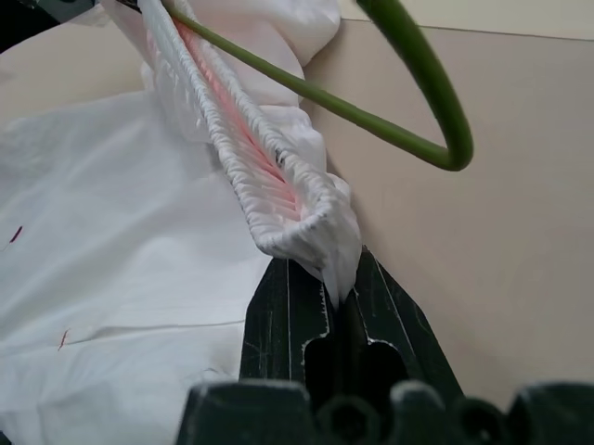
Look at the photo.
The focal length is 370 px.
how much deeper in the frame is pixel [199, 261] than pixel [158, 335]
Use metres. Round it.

0.03 m behind.

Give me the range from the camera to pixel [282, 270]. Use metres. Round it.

Close to 0.07 m.

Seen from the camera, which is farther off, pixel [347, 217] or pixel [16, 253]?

Pixel [16, 253] is more distant.

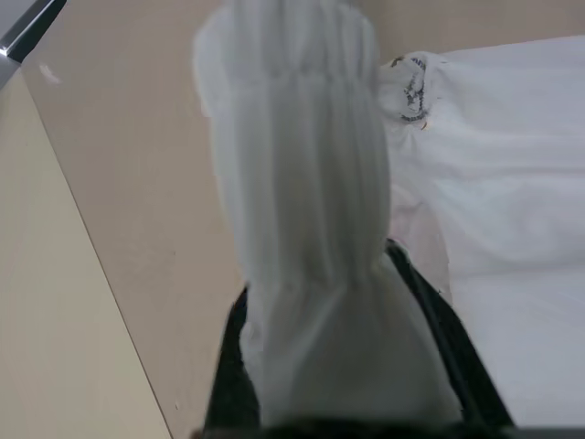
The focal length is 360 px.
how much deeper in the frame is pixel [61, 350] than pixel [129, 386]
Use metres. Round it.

0.05 m behind.

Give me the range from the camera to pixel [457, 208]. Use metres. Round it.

Close to 0.19 m.

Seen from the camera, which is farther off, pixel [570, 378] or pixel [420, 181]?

Pixel [420, 181] is more distant.

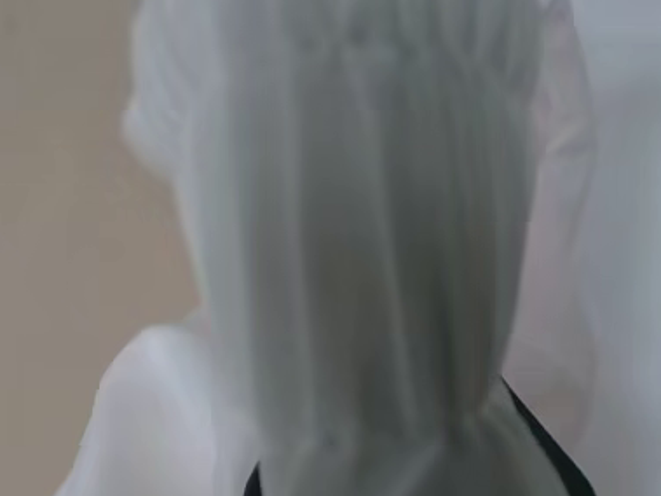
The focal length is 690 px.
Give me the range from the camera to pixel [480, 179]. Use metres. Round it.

Close to 0.08 m.

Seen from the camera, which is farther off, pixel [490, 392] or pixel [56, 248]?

Pixel [56, 248] is more distant.

